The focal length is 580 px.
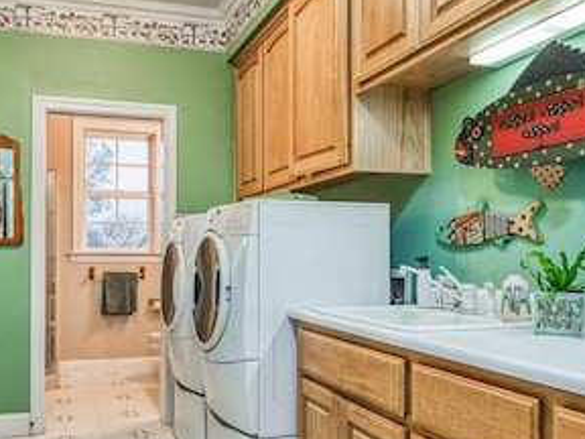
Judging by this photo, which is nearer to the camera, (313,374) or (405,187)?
(313,374)

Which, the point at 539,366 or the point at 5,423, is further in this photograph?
the point at 5,423

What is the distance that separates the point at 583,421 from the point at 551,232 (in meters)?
0.97

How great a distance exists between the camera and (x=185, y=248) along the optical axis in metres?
2.94

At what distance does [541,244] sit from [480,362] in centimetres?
82

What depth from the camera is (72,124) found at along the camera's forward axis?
5.09 metres

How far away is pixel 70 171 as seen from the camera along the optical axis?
5.09 m

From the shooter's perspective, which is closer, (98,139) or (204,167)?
(204,167)

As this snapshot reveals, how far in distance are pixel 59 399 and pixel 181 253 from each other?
1.89 metres

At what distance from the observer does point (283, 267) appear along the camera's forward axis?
88.9 inches

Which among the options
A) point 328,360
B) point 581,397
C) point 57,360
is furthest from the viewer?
point 57,360

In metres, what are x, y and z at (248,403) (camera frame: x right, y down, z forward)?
(-0.17, 0.70, 2.14)

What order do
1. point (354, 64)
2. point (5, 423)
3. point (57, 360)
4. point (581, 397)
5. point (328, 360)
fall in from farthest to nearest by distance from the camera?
point (57, 360)
point (5, 423)
point (354, 64)
point (328, 360)
point (581, 397)

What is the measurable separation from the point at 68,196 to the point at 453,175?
376 cm

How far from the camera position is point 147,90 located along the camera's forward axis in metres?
3.64

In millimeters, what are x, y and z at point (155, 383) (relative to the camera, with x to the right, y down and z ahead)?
(-1167, 1382, 4661)

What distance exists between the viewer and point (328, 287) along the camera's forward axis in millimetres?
2343

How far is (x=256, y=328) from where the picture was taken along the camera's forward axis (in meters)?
2.18

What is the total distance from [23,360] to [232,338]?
5.57 feet

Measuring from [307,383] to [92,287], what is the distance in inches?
138

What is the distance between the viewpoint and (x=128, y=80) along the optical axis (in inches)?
142

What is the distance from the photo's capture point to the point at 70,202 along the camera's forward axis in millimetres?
5046

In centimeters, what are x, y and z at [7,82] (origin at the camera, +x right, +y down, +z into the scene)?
(-168, -80, 328)
